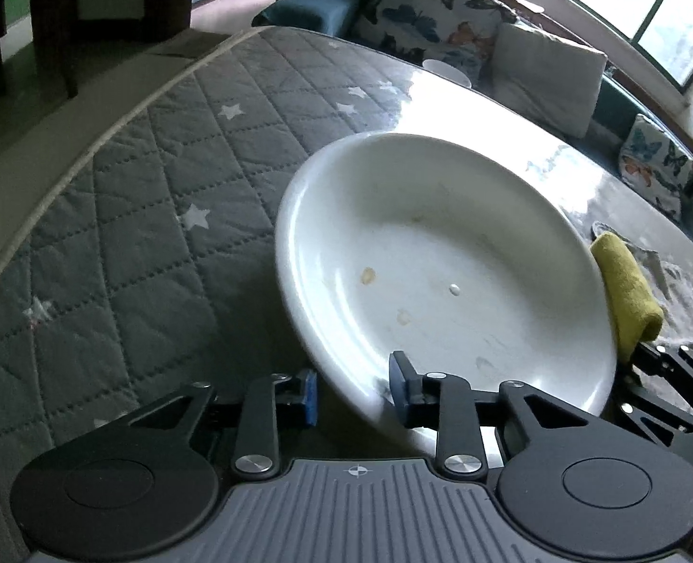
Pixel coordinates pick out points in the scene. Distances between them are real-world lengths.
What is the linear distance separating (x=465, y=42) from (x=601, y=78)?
69.6cm

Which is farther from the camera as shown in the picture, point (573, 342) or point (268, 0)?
point (268, 0)

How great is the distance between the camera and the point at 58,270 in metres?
0.159

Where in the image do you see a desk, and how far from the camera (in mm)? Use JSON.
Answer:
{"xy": [136, 211], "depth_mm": 195}

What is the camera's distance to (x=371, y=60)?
1.322 feet

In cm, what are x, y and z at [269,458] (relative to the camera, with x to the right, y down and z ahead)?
(-1.6, 3.6, 6.5)

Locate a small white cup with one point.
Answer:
(448, 71)

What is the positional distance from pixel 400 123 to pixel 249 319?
9.81 inches

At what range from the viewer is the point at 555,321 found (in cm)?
21.0

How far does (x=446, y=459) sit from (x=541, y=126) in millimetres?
1700

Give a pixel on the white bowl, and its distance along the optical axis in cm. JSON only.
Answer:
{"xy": [446, 268], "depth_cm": 22.6}

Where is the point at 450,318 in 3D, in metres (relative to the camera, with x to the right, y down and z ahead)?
(0.062, 0.022, 0.206)

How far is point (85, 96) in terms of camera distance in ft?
3.884

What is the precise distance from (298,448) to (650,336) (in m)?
0.230

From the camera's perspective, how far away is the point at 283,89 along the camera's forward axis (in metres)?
0.308

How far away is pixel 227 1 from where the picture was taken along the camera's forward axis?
2.203 metres

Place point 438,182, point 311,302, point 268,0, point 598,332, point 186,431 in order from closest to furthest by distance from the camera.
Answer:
point 186,431, point 311,302, point 598,332, point 438,182, point 268,0

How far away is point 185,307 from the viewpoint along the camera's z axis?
173 millimetres

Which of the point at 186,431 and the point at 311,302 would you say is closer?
the point at 186,431

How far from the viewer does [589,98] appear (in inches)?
47.85
